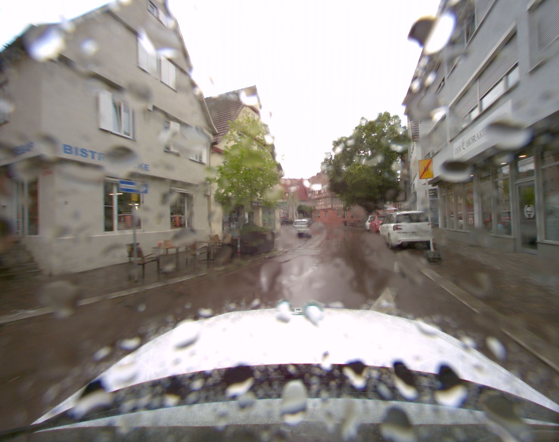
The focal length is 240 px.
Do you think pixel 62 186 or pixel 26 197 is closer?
pixel 62 186

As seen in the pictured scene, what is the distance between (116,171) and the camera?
938cm

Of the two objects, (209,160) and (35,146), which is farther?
(209,160)

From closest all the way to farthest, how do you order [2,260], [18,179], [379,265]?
[379,265]
[2,260]
[18,179]

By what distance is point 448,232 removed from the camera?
517 inches

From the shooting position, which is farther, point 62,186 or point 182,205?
point 182,205

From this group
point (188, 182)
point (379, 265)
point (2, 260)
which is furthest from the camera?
point (188, 182)

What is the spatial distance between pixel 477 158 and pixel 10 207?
16.8 meters

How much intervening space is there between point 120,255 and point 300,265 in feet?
21.9

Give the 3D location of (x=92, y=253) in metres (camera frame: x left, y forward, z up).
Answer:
(6.08, 8.54, -1.04)

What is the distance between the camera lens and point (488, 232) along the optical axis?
9.08 m

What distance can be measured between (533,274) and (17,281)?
12.6 metres

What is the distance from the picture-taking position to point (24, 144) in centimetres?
775

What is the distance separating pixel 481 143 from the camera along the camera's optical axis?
724 cm

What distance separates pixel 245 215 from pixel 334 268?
12.5 metres

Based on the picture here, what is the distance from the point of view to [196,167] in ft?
43.1

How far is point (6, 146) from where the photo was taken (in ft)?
28.0

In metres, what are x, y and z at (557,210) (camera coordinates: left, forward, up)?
(-7.95, 6.35, 0.29)

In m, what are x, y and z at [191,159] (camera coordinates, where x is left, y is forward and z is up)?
(4.45, 12.88, 3.16)

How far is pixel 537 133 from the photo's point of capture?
5.71 metres

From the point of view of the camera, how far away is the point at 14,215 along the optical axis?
9.48m

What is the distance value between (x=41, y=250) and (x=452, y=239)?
54.1 feet

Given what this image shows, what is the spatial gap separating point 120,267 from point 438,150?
48.2ft
